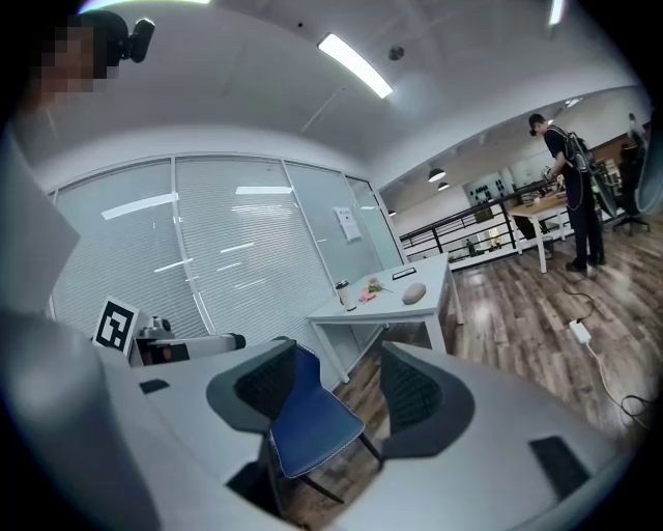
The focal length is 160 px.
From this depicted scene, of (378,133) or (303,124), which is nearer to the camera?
(303,124)

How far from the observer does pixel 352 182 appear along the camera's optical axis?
2590 millimetres

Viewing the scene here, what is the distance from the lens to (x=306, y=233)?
1.527m

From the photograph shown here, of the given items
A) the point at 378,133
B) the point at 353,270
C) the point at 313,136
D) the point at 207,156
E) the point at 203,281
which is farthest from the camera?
the point at 378,133

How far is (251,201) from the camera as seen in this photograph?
1.206 meters

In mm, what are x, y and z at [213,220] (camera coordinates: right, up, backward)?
(-899, 336, -968)

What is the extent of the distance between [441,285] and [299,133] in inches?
103.93

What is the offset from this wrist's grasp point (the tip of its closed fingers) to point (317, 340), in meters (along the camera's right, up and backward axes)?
(-0.148, -0.599, -1.179)

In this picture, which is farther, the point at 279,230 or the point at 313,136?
the point at 313,136

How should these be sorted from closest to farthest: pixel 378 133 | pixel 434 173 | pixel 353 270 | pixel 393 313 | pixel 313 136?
pixel 393 313, pixel 353 270, pixel 313 136, pixel 378 133, pixel 434 173

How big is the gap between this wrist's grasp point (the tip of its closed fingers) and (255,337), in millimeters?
1118

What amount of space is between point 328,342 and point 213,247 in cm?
116.7

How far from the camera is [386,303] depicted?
33.26 inches

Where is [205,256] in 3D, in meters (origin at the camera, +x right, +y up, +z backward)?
(-0.881, 0.062, -0.887)

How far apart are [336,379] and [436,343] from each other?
3.503 ft

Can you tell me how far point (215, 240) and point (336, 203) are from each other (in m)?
1.506

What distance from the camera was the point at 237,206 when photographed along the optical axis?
111.6 centimetres

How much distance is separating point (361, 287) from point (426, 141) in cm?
299.9

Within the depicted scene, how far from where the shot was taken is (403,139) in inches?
96.86

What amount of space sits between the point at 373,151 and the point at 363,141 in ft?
1.281

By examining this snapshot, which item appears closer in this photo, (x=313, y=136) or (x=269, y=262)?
(x=269, y=262)

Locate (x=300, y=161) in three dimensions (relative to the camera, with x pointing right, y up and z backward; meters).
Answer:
(-0.429, 1.305, -1.723)

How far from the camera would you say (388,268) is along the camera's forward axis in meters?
2.553

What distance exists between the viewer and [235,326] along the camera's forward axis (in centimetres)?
91.1

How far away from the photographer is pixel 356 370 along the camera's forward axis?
137.6cm

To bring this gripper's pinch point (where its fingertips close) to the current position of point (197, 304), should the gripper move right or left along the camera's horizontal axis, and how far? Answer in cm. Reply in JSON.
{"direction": "left", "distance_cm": 86.6}

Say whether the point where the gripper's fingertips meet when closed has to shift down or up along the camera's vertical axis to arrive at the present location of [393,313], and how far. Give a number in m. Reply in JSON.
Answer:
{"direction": "down", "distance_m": 0.174}
